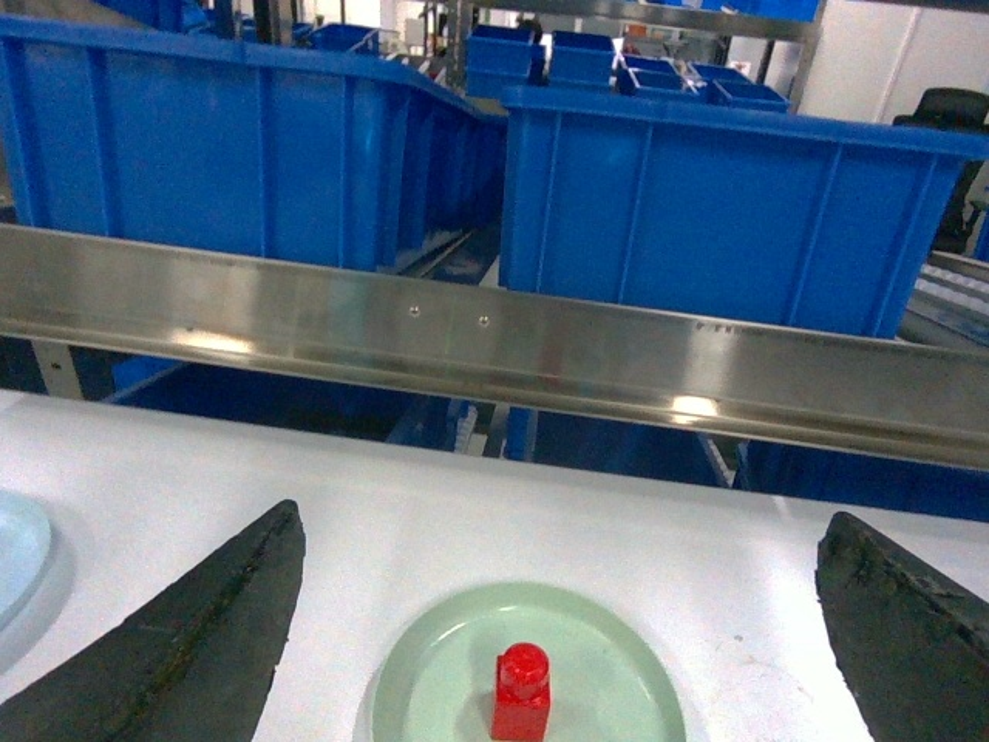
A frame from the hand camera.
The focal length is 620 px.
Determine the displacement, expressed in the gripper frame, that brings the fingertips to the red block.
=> left 0.003m, down 0.260m, forward 0.125m
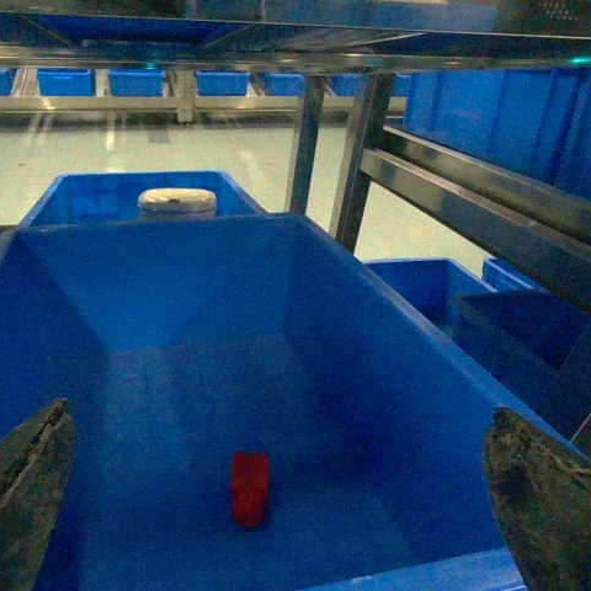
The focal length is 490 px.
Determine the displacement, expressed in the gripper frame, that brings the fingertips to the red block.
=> left 0.000m, down 0.256m, forward 0.214m
